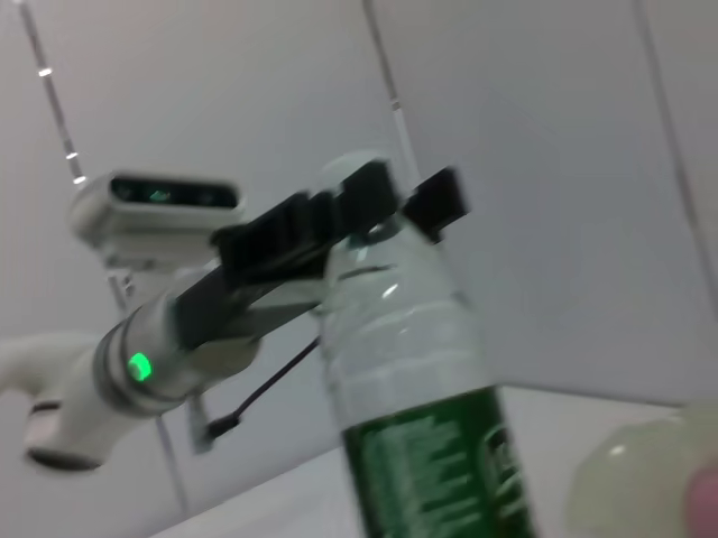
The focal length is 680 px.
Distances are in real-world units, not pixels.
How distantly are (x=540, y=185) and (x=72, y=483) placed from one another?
1.934ft

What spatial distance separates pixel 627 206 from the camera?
62.4 cm

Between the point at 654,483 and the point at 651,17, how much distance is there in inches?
13.99

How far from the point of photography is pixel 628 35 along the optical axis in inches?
22.26

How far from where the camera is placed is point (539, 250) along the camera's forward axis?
761 mm

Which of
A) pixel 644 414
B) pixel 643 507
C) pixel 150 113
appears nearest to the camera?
pixel 643 507

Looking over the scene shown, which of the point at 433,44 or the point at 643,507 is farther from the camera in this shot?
the point at 433,44

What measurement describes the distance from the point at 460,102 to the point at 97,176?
425mm

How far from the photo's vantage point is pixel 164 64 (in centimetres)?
79.6

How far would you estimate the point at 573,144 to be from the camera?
2.170 ft

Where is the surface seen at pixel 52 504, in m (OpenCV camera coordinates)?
(-0.329, 0.246, 0.719)

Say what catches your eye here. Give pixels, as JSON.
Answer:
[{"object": "bottle", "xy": [420, 405]}]

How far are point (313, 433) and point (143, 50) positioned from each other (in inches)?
19.42

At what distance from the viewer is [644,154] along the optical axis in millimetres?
589

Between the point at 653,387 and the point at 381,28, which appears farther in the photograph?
the point at 381,28

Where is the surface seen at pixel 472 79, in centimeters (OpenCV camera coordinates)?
(12.1, -21.8, 77.5)

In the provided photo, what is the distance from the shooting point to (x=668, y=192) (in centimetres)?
57.9

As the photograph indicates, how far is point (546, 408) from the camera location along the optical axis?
2.413ft
